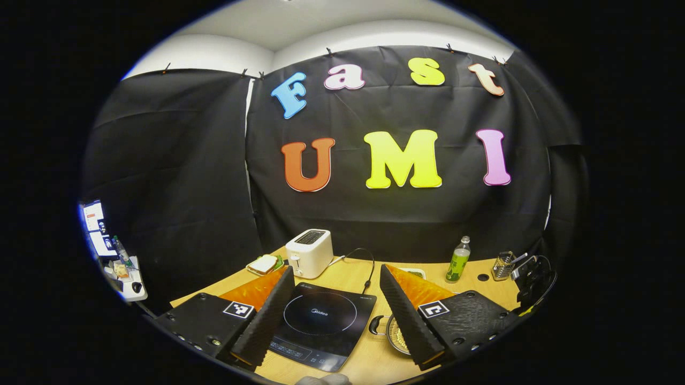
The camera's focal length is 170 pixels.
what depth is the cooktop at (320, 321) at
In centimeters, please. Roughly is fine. About 31 cm.
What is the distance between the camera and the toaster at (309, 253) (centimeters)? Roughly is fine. About 55 cm.
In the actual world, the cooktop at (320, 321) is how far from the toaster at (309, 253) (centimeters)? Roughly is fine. About 28 cm.
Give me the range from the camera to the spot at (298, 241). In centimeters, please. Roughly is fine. About 61 cm.
